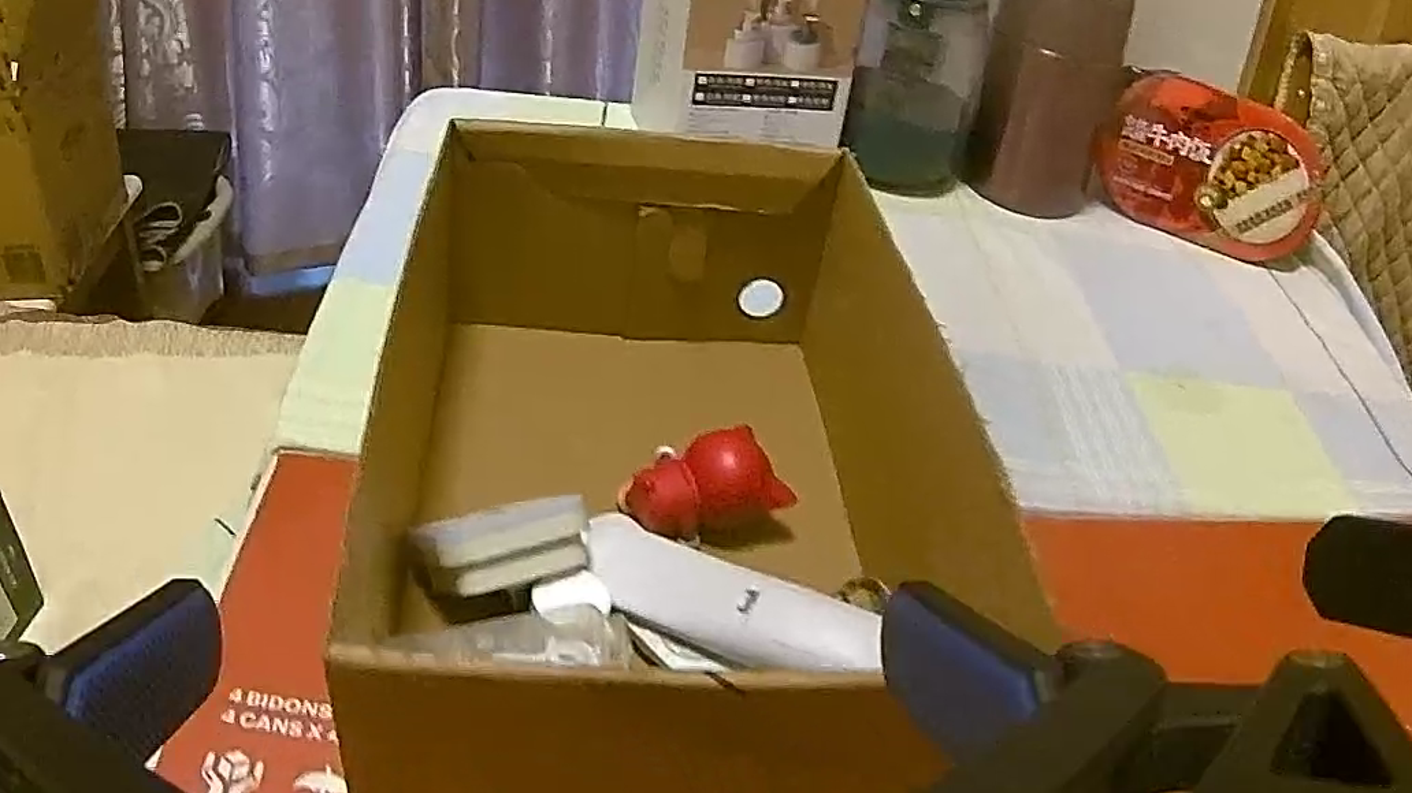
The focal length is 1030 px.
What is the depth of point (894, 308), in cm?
43.8
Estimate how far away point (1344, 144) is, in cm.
74.0
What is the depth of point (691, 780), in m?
0.278
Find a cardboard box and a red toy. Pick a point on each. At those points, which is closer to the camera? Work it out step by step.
Cardboard box: at (568, 327), depth ≈ 58.8 cm
Red toy: at (713, 487), depth ≈ 45.1 cm
Depths: 45.1 < 58.8
Closer to the camera: red toy
